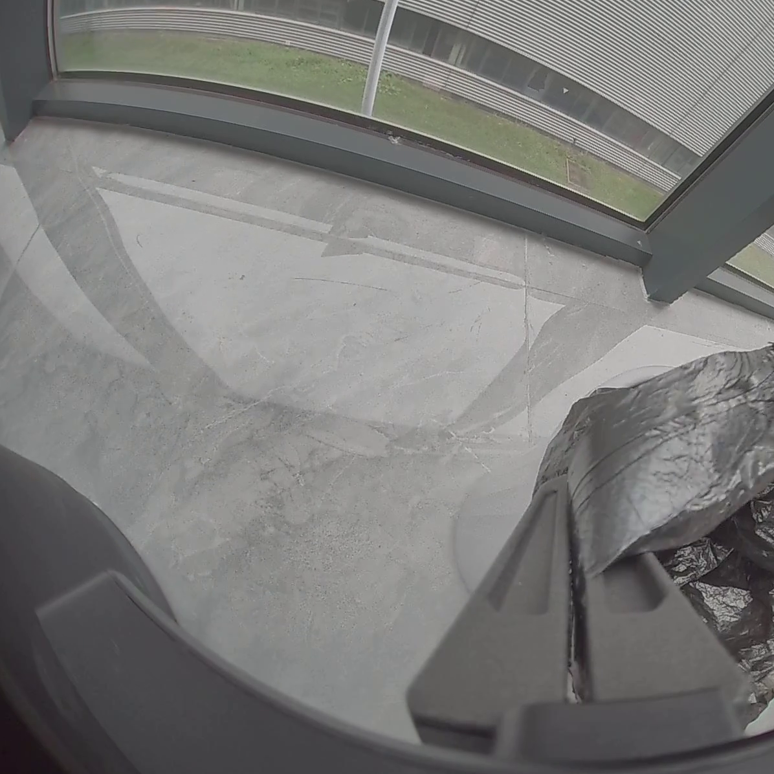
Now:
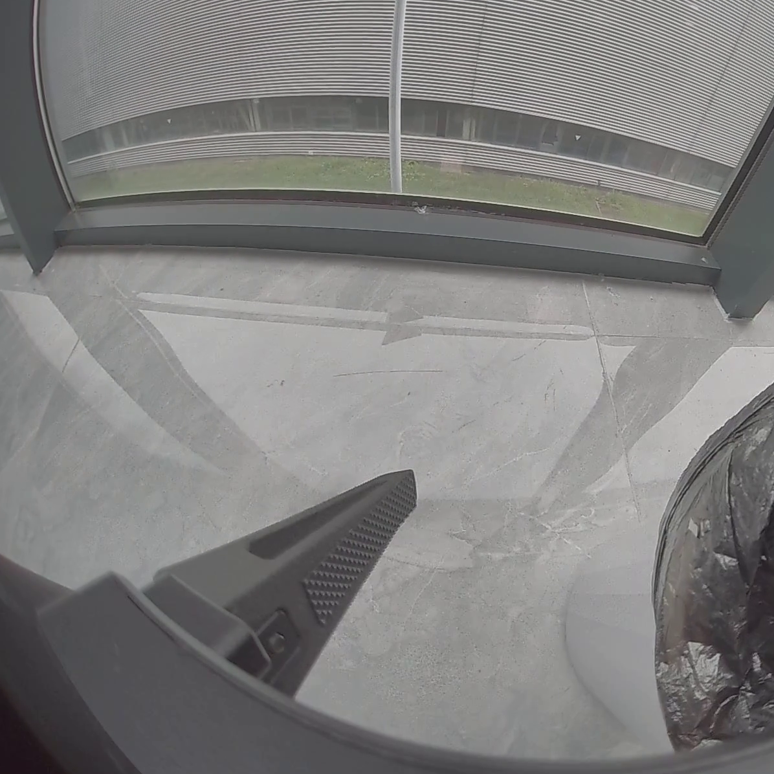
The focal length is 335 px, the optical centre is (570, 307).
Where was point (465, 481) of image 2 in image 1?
[392, 385]
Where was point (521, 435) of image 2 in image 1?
[446, 356]
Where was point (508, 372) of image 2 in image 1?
[445, 302]
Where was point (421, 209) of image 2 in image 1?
[394, 139]
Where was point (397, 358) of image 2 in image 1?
[350, 271]
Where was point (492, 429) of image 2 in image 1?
[421, 347]
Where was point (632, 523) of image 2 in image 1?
[523, 446]
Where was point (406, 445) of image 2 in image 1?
[345, 348]
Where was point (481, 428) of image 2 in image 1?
[413, 345]
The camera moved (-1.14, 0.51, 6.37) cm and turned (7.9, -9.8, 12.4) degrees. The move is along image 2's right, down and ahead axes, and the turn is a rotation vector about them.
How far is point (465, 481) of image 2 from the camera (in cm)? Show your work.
Match in image 1: (392, 385)
Lens distortion: too large to triangulate
Estimated depth ≈ 28.6 cm
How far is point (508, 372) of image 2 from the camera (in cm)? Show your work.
Match in image 1: (445, 302)
Lens distortion: small
Corrected for the turn = (445, 302) rotated by (-7.9, 9.8, -12.4) degrees = (512, 367)
Disparity in y = 367 - 372 = -5 px, too small to triangulate
Estimated depth ≈ 38.1 cm
